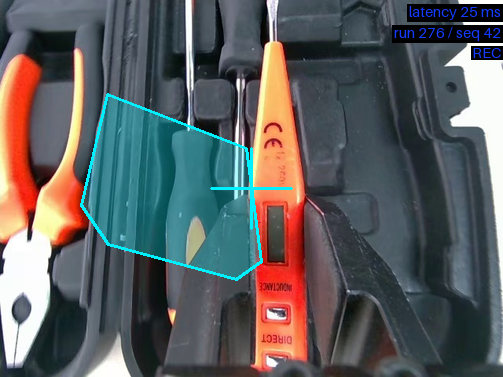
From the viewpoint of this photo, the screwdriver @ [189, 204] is 13 cm away.
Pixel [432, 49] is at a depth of 13 cm.
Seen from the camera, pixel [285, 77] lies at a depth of 10 cm.
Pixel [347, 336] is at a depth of 6 cm.
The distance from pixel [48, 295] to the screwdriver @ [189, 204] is 7 cm.
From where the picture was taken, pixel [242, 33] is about 14 cm away.
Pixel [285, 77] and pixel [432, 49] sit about 8 cm from each other.
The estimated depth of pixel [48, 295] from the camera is 12 cm.
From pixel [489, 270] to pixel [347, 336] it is 9 cm.
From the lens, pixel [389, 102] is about 15 cm away.
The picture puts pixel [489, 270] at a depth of 12 cm.
